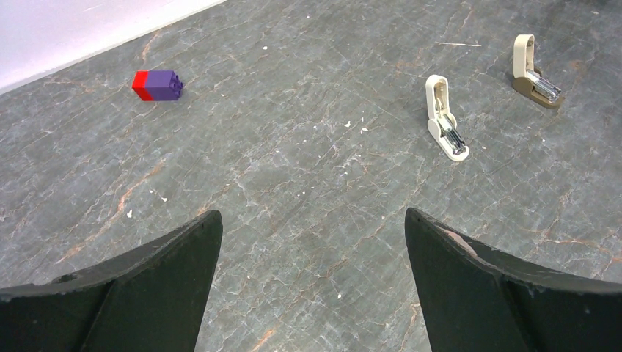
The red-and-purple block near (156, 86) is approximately 4.4cm in width.
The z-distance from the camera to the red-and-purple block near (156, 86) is 45.9cm.
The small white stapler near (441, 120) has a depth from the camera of 41.2cm.
